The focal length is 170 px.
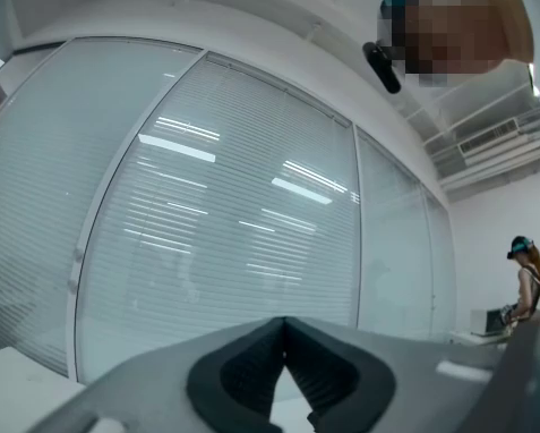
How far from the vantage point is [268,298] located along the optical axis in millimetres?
607

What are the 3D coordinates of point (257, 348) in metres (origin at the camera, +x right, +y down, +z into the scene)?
(-0.006, 0.065, 0.069)

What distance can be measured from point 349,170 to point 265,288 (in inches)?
36.68

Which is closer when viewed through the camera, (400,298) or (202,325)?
(202,325)

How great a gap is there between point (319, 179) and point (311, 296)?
61.0 cm

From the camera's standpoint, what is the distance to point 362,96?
1.74m

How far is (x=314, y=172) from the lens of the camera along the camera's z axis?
36.24 inches

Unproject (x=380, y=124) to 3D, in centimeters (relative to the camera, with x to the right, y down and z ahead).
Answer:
(127.4, -110.3, 168.4)

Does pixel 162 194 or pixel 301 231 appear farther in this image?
pixel 301 231

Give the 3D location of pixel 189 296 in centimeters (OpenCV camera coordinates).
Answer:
(-26.9, 26.1, 49.9)

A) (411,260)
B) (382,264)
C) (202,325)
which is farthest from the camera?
(411,260)

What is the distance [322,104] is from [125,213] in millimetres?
1464

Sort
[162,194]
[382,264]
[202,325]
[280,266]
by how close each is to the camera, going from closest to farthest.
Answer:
[202,325]
[162,194]
[280,266]
[382,264]

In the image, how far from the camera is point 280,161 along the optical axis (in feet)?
2.76

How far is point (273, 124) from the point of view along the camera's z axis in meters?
0.91

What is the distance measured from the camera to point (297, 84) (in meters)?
1.16

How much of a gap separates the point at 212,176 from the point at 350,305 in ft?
2.96

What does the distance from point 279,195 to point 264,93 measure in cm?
72.3

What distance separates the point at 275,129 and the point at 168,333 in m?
1.04

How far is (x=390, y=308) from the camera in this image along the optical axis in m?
0.91

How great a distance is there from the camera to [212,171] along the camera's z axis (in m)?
0.68

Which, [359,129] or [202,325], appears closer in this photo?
[202,325]

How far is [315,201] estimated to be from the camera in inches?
33.83
